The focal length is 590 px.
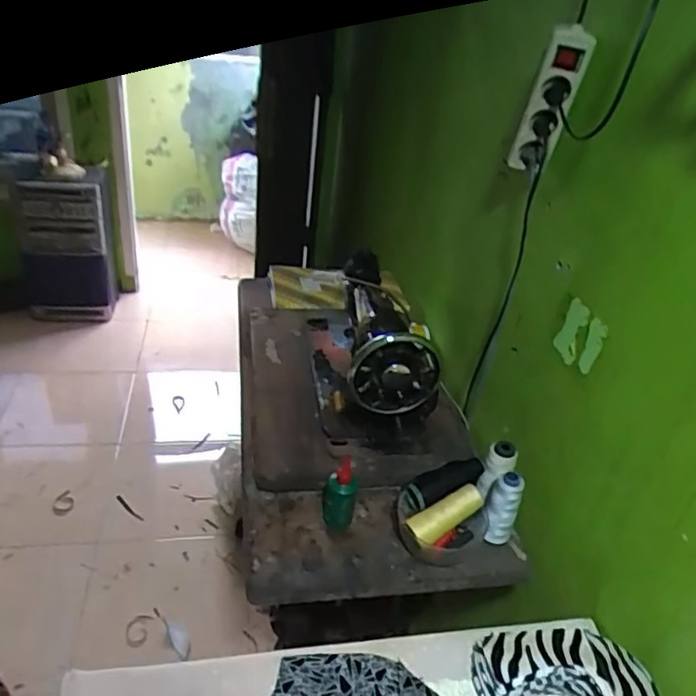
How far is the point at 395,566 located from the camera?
79.4 centimetres

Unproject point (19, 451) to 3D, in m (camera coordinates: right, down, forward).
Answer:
(-1.032, 0.325, 1.861)

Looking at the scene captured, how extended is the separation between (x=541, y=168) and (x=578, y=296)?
6.91 inches

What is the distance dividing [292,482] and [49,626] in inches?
36.52

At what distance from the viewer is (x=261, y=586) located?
75.9cm

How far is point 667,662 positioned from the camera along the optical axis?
62.3cm

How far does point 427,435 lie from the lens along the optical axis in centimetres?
99.7

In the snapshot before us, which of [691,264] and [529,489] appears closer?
[691,264]

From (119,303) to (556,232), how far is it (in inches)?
81.90

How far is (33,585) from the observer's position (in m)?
1.477

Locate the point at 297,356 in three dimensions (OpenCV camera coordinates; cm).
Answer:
(-9.7, 1.7, 114.1)

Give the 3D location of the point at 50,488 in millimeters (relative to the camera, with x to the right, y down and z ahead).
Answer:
(-869, 411, 1728)

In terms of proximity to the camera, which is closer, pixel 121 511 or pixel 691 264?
pixel 691 264

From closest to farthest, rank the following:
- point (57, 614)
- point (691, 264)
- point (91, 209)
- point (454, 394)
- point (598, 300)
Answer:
point (691, 264)
point (598, 300)
point (454, 394)
point (57, 614)
point (91, 209)

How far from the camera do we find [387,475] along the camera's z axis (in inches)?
35.89

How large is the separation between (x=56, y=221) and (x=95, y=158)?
27.1cm

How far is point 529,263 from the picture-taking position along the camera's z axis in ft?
2.851

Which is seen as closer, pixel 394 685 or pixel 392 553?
pixel 394 685

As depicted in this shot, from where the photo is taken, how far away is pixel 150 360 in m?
2.309

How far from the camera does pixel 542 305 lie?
883 millimetres

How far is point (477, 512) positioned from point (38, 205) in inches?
75.96

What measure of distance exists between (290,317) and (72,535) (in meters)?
0.924

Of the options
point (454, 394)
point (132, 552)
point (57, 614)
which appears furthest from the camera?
point (132, 552)
